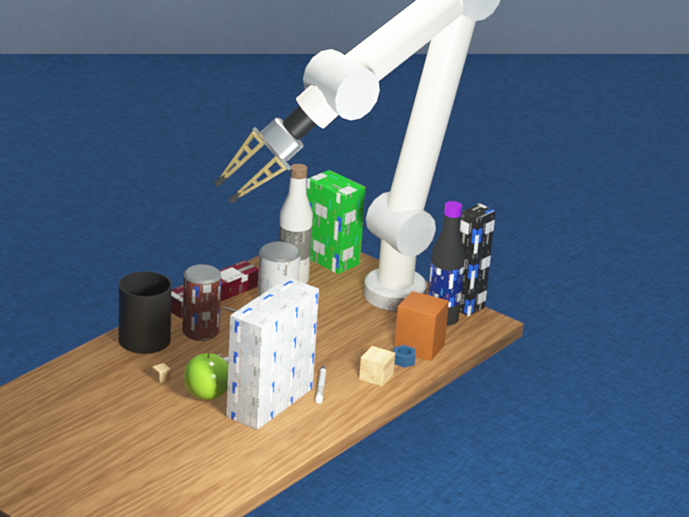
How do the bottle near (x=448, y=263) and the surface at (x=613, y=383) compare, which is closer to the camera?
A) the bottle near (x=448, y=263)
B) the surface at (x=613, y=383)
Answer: A)
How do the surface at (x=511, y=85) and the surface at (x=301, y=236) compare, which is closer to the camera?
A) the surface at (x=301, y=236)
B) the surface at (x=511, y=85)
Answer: A)
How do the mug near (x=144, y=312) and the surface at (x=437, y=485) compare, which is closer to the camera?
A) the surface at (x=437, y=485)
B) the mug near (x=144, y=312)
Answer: B)
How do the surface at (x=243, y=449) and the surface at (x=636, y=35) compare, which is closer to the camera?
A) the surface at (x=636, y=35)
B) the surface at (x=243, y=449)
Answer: B)
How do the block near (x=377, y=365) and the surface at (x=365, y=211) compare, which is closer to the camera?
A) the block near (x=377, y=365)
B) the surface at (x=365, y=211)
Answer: A)
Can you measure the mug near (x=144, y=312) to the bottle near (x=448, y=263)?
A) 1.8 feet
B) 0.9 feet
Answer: A)
